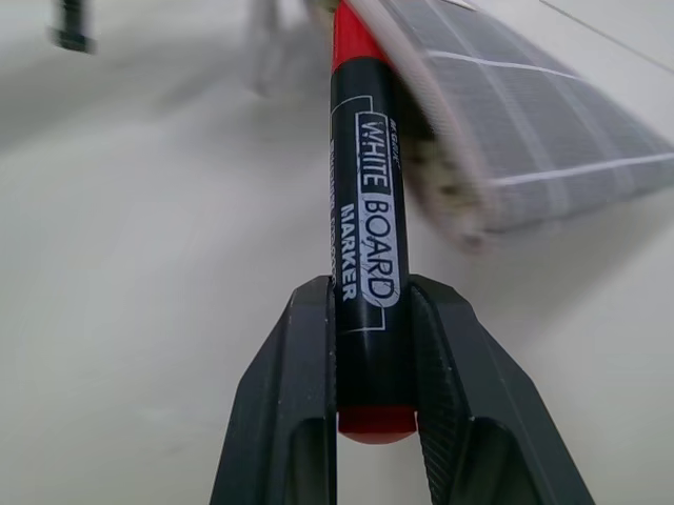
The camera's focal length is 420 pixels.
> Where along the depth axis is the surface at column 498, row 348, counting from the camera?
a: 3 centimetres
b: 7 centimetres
b: 7 centimetres
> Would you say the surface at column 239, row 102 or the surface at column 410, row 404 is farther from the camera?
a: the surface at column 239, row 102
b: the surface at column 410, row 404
a: the surface at column 239, row 102
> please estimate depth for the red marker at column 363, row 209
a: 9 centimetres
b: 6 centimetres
a: 9 centimetres
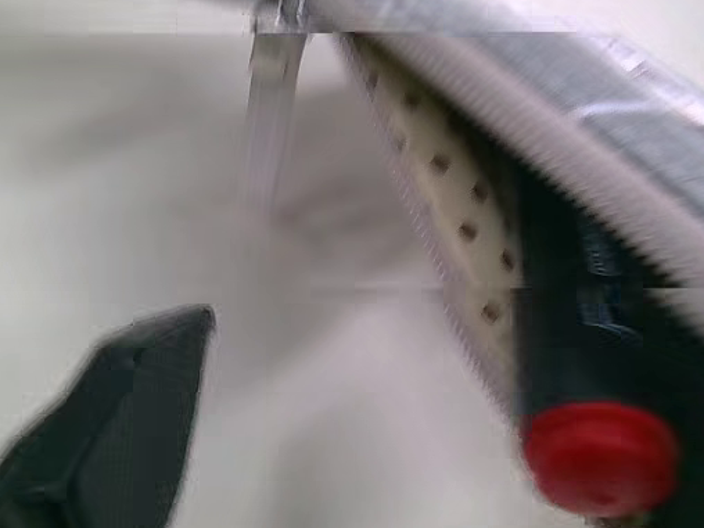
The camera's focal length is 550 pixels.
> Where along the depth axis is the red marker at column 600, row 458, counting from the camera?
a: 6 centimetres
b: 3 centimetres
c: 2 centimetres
a: 6 centimetres
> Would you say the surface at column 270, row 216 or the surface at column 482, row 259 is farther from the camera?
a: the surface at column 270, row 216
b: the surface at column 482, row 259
a: the surface at column 270, row 216
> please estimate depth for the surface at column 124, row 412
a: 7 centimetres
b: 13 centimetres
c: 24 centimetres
a: 7 centimetres
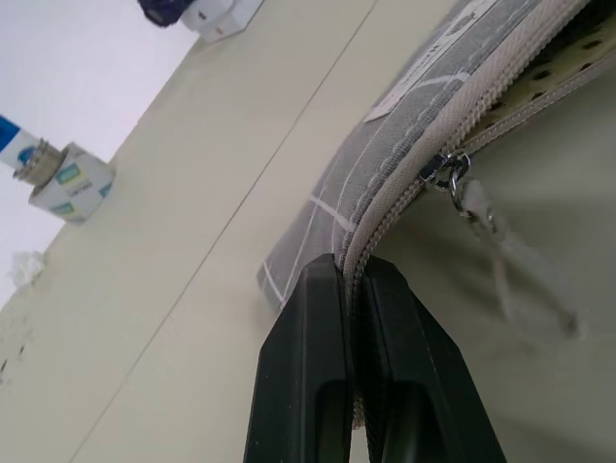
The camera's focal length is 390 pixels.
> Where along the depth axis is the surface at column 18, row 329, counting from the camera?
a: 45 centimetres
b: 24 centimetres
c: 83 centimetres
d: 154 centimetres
a: 45 centimetres
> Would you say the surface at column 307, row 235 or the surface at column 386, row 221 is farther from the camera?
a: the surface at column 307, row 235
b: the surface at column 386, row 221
a: the surface at column 307, row 235
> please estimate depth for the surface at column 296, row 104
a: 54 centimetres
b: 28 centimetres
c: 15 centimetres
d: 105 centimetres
b: 28 centimetres
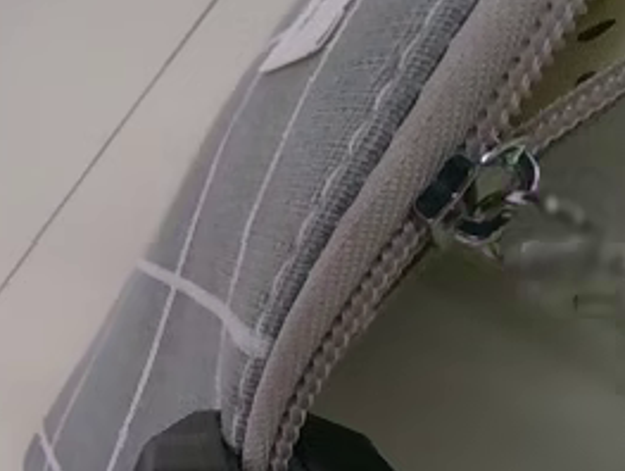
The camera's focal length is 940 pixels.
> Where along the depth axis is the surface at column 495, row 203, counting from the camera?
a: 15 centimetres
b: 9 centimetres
b: 9 centimetres
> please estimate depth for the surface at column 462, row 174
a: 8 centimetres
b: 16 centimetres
a: 8 centimetres
